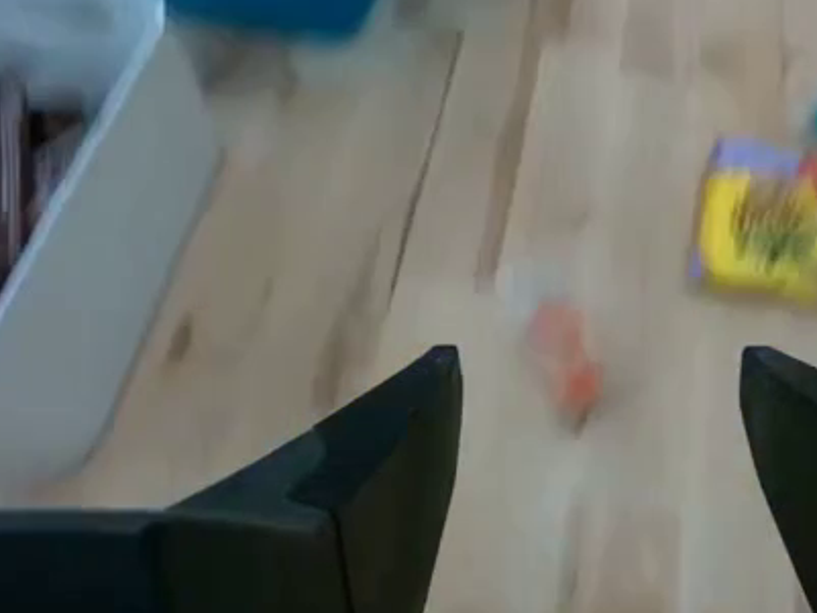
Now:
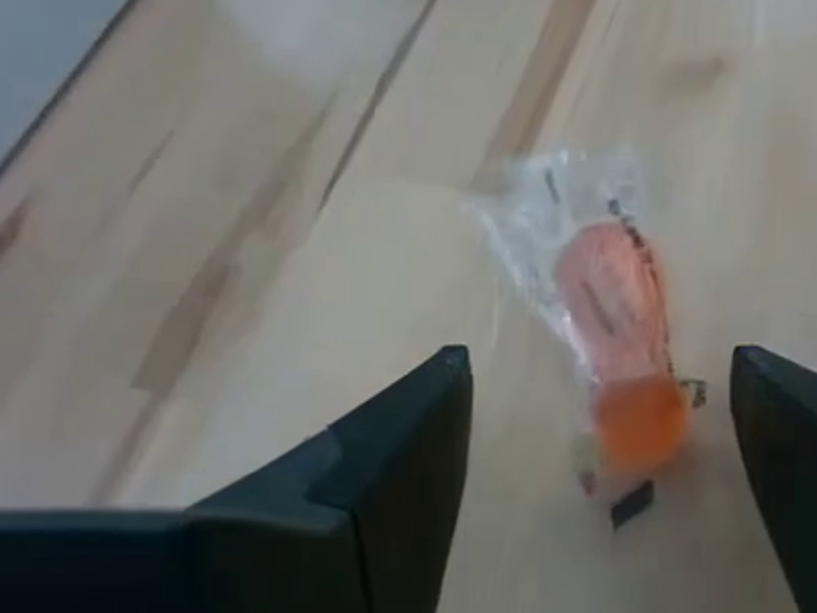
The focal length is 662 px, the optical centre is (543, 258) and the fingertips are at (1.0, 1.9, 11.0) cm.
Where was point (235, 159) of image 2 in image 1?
[327, 275]
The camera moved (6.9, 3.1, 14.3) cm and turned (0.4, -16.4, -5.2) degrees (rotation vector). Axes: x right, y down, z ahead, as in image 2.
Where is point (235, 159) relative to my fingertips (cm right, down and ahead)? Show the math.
In image 1: (327, 275)
Lens distortion: small
Without the rotation = (327, 275) rotated by (-0.4, 16.4, 5.2) degrees = (523, 268)
Shift in x = 523 - 235 = 288 px
Pixels from centre = 523 - 543 = -20 px
Depth = (focal length * move right - pixels from centre * move ahead) / shift = (662 * 6.9 - (-20) * 14.3) / 288 = (4567.8 - (-286)) / 288 = 4853.8 / 288 = 16.9 cm
Right of the camera = (x - centre x) * depth / focal length = (235 - 543) * 16.9 / 662 = -7.9 cm
Down from the camera = (y - centre y) * depth / focal length = (159 - 258) * 16.9 / 662 = -2.5 cm
Offset = (right, down, depth) - fingertips = (-7.9, -2.5, 16.9) - (1.0, 1.9, 11.0) = (-8.9, -4.4, 5.9) cm
If I closed now, would that point be between the fingertips? no
